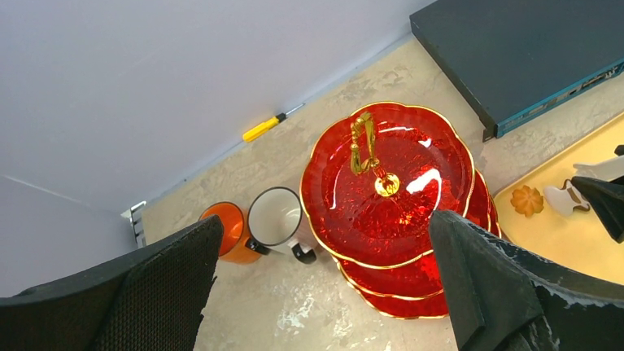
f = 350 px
The flower-shaped cookie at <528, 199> sits toward which compass direction, east or west, if this photo was taken with the camera level and looking north? Answer: east
Looking from the bottom of the picture upward, is the orange mug at <236, 253> seen earlier than the flower-shaped cookie? Answer: yes
One person says the white mug at <274, 222> is left of the flower-shaped cookie in the camera view; another says right. Which word did the mistaken person use: left or right? Answer: right
A helper must lay a rope straight from the camera to one object. Which requires the longest rope, the flower-shaped cookie or the gold handle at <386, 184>? Answer: the flower-shaped cookie
Suppose a straight sweep across the picture passes the gold handle and then the white mug at <274, 222>. Does it end on the right or left side? Answer: left
Suppose someone insists the gold handle is not closer to the camera than the orange mug at <236, 253>. Are they wrong or right? Answer: wrong
